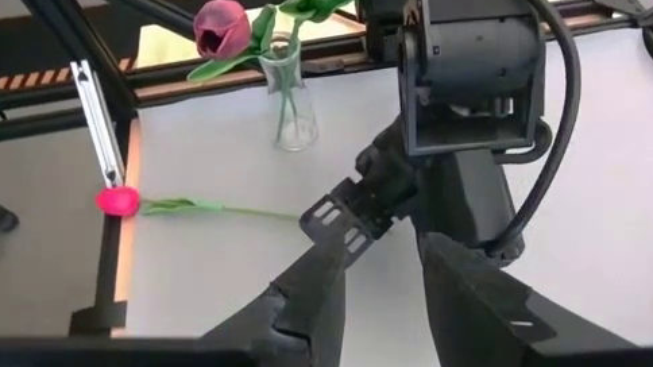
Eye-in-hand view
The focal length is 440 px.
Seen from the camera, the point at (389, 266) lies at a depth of 45.4 centimetres.
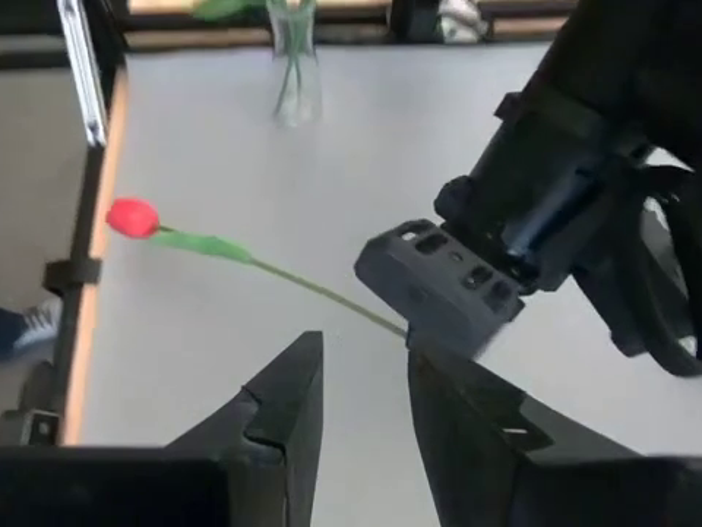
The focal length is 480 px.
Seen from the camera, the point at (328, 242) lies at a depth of 47.3 centimetres.
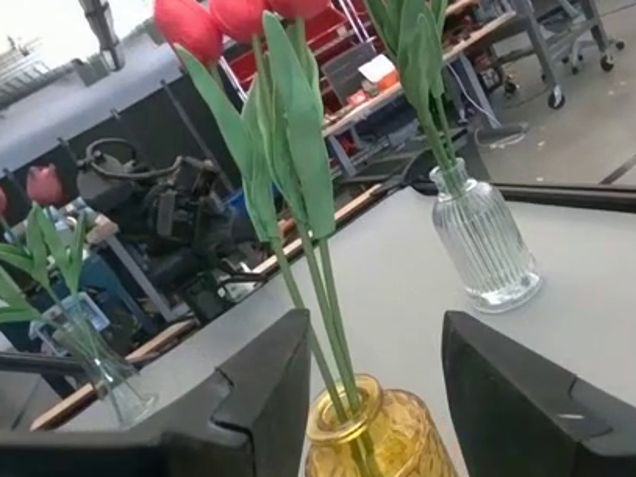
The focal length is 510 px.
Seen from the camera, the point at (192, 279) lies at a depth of 73.3 centimetres.
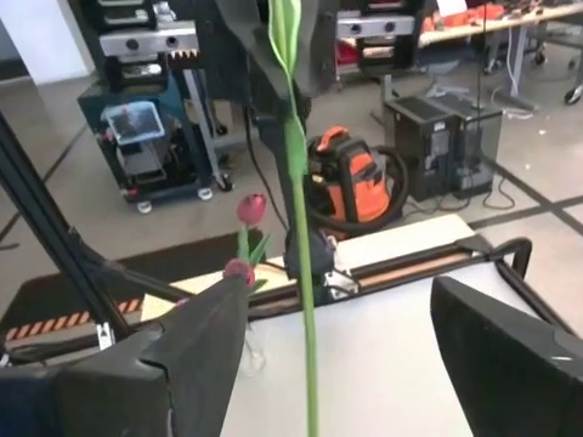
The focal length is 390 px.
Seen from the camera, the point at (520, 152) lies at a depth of 274.0 centimetres.
